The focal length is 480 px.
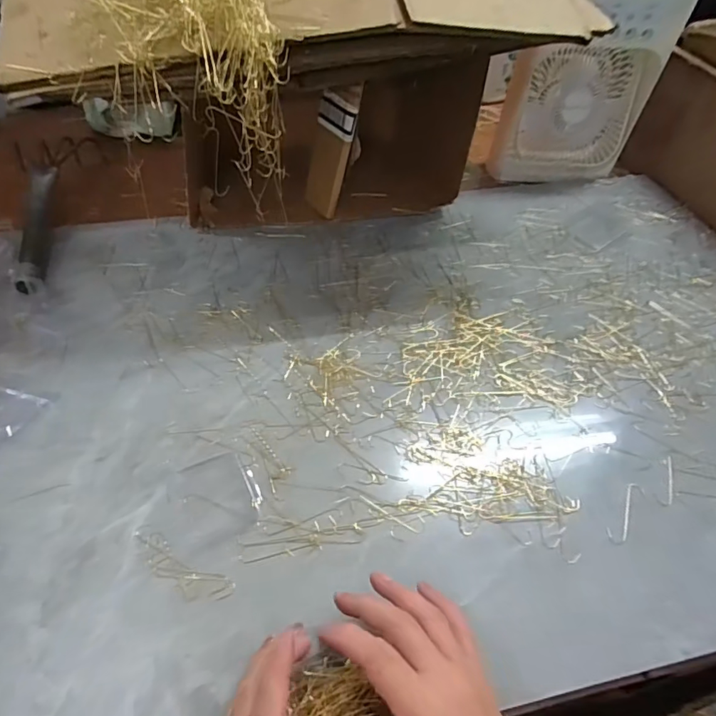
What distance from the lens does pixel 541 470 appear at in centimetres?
43.8

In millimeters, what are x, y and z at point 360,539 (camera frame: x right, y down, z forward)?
(1, 145, 378)

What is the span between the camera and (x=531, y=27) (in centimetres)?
44.3

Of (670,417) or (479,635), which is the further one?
(670,417)

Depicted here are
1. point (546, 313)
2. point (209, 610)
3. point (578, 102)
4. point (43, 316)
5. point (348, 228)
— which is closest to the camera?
point (209, 610)

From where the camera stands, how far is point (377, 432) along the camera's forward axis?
17.65 inches

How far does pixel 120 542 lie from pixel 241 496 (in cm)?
9.7

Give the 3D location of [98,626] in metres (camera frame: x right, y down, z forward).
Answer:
(-0.183, 0.189, 0.321)

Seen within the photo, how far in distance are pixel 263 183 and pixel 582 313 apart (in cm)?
39.3

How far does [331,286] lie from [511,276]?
22.9cm

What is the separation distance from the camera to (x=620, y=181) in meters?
0.811

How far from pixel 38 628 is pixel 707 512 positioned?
53.3 cm

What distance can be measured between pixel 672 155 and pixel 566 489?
657mm

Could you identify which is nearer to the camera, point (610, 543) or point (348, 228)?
point (610, 543)

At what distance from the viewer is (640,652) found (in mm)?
354

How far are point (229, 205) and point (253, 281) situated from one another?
0.164m

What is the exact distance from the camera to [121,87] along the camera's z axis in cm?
39.5

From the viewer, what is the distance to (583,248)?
679 mm

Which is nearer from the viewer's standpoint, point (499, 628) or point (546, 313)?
point (499, 628)

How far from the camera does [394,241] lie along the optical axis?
647 mm

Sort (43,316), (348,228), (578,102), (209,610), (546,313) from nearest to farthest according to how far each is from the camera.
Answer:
(209,610)
(43,316)
(546,313)
(348,228)
(578,102)

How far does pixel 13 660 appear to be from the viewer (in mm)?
301

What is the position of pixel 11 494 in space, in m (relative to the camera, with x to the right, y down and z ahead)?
(-0.288, 0.114, 0.379)
